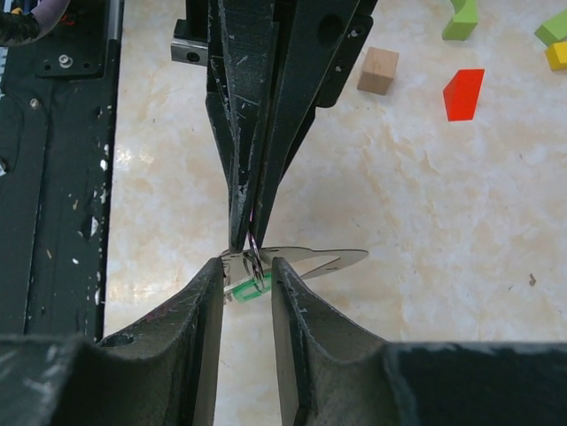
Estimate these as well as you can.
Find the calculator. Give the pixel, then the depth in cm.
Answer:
Not in the image
